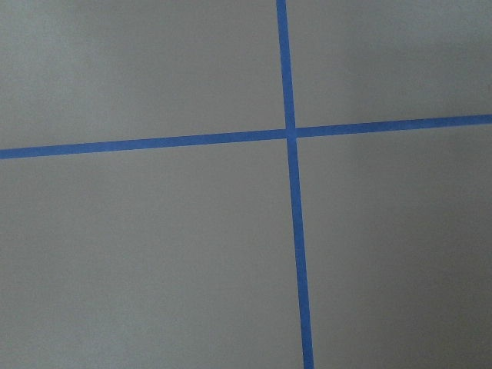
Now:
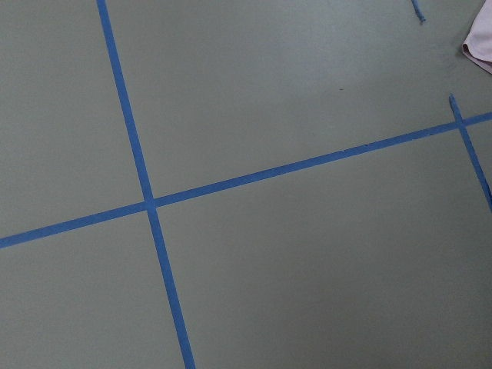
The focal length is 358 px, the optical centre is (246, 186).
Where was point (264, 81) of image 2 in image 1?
[443, 14]
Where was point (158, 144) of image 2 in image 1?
[310, 69]
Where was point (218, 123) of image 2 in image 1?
[380, 56]
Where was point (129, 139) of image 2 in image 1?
[280, 59]
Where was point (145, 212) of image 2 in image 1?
[285, 140]
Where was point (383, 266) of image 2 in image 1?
out of view
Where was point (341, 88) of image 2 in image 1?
out of view
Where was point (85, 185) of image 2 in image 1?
[229, 101]
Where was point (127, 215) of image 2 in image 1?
[266, 140]
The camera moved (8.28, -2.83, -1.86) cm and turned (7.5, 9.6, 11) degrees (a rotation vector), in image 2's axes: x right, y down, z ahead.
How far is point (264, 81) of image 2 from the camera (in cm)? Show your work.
Match in image 1: (443, 14)
Lens distortion: small
Corrected for the turn = (443, 14) rotated by (-7.5, -9.6, -11) degrees = (336, 53)
Parallax in x = 336 - 264 = 72 px
Pixels from centre = 336 - 246 = 90 px
Depth = (focal length × move right - pixels from centre × move ahead) / parallax = (358 × 8.28 - 90 × (-1.86)) / 72 = (2964.24 - (-167.4)) / 72 = 3131.64 / 72 = 43.5 cm
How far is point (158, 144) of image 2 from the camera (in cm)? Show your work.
Match in image 1: (310, 69)
Lens distortion: small
Corrected for the turn = (310, 69) rotated by (-7.5, -9.6, -11) degrees = (231, 116)
Parallax in x = 231 - 158 = 73 px
Pixels from centre = 231 - 246 = -15 px
Depth = (focal length × move right - pixels from centre × move ahead) / parallax = (358 × 8.28 - (-15) × (-1.86)) / 73 = (2964.24 - 27.9) / 73 = 2936.34 / 73 = 40.2 cm
